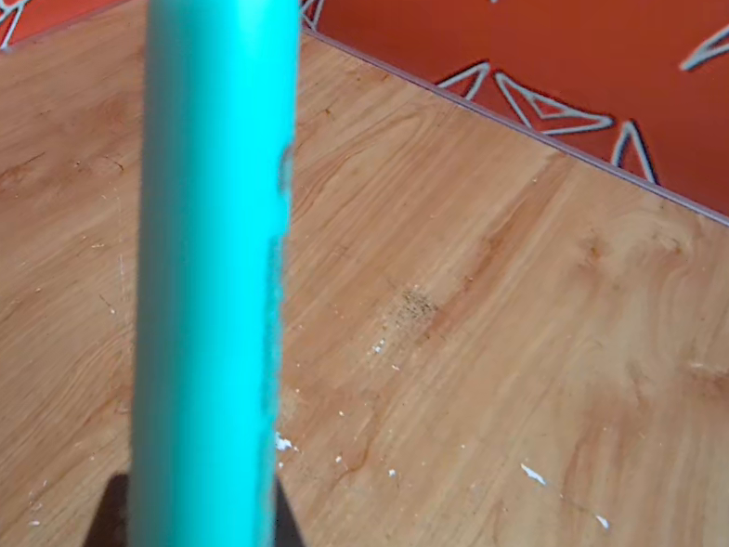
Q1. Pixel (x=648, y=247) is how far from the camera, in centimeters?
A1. 54.0 cm

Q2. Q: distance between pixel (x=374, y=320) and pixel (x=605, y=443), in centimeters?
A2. 13.1 cm

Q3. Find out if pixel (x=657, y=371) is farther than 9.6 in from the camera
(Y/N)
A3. Y

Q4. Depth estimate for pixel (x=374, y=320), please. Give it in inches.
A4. 16.8 in

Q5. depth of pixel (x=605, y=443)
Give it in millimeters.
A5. 415 mm

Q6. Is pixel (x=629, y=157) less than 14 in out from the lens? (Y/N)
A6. N

